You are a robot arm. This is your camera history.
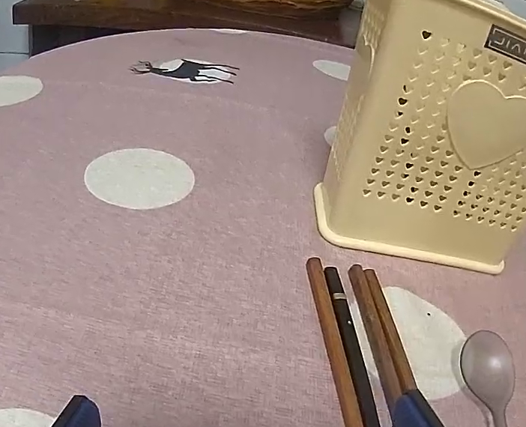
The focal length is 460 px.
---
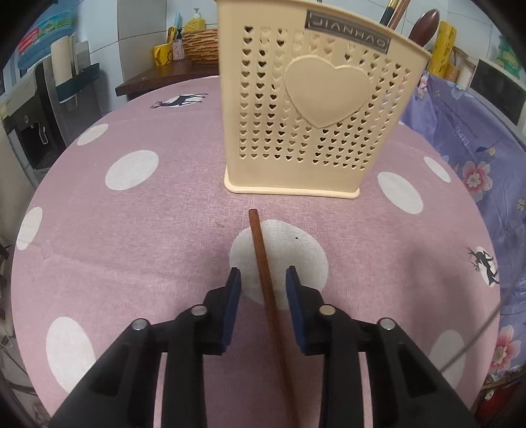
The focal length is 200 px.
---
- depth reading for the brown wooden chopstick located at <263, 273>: 13.2 cm
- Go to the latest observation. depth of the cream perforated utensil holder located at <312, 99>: 10.7 cm
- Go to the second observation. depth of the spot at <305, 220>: 16.7 cm
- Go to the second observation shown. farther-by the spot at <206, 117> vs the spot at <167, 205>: 10.0 cm
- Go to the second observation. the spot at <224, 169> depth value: 19.5 cm
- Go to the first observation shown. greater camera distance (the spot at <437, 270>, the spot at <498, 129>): the spot at <437, 270>
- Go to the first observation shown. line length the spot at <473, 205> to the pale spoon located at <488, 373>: 10.1 cm
